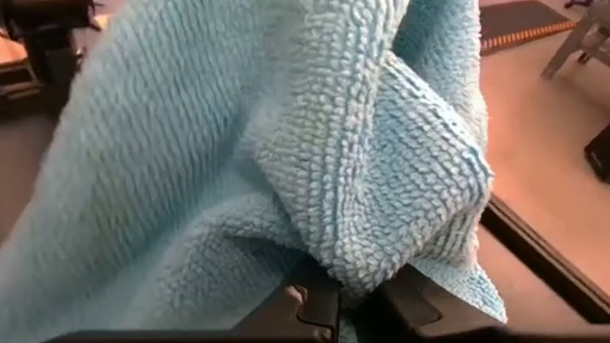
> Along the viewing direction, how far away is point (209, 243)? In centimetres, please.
About 10.1 centimetres from the camera.
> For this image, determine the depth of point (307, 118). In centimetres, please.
It's roughly 8.5 centimetres from the lens.
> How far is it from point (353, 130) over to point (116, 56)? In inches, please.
I get 2.4 inches.
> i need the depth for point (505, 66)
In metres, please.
2.585 metres.
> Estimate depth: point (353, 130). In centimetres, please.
Around 8.4 centimetres.
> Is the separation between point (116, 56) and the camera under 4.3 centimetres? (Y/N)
N
